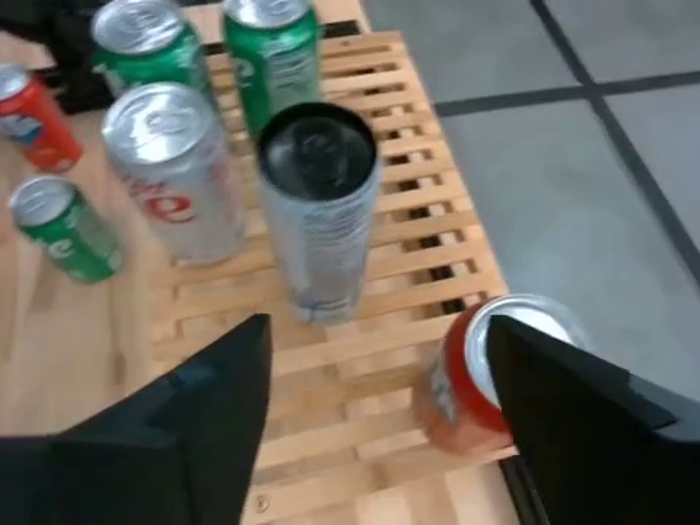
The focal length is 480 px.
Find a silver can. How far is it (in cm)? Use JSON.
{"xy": [164, 130], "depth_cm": 24.9}
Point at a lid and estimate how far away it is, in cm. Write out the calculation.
Location: (315, 148)
Edge pixels: (258, 151), (376, 151)
Size in pixels = 376 - 258 = 118 px
Real size ≈ 5.1 cm
Distance from the camera = focal length · real size / size in pixels = 480 · 5.1 / 118 = 20.7 cm
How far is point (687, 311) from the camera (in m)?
1.421
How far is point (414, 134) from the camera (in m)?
0.419
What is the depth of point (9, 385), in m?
0.468
